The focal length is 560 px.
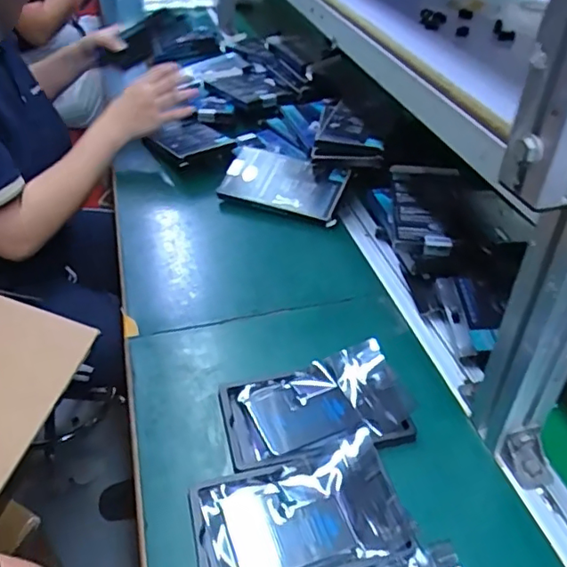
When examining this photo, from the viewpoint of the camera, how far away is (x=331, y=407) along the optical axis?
52.3cm

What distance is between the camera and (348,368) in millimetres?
544

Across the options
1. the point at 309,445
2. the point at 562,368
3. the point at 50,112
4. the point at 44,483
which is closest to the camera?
the point at 562,368

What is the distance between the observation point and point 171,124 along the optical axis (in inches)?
34.18

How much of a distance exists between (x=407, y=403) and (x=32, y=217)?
1.798ft

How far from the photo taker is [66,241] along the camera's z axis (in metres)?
0.992

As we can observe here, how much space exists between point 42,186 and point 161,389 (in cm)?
38.4

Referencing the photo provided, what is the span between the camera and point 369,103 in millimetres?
832

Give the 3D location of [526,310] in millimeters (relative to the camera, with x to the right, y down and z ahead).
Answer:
(175, 19, 418)

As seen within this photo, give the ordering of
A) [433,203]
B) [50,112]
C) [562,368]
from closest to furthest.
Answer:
[562,368]
[433,203]
[50,112]

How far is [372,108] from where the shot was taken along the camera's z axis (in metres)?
0.830

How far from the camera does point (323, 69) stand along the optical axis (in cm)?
97.9

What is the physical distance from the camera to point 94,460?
48.13 inches

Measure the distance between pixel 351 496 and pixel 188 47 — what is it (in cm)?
105.2

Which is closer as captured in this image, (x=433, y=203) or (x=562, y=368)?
(x=562, y=368)

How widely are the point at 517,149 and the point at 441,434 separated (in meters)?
0.273

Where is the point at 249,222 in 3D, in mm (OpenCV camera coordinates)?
(-47, -84, 759)

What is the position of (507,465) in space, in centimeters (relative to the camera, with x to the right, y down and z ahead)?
(18.7, 15.1, 48.7)

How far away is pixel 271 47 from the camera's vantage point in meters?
1.098

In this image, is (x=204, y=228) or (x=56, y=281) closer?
(x=204, y=228)

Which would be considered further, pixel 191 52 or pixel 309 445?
pixel 191 52

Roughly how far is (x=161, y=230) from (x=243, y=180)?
136 millimetres

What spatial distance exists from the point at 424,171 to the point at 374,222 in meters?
0.104
